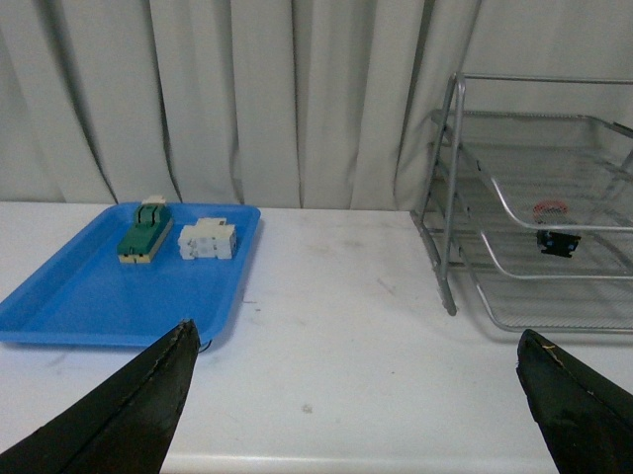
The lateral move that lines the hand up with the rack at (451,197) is 16.1 centimeters to the right.
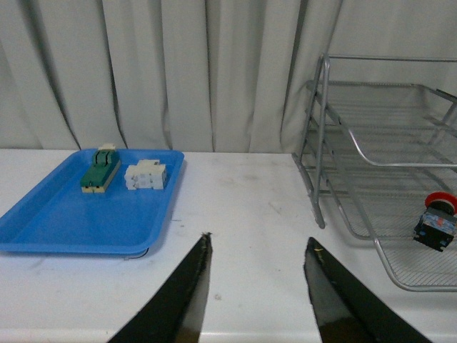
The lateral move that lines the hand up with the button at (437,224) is 24.1 centimeters to the right.
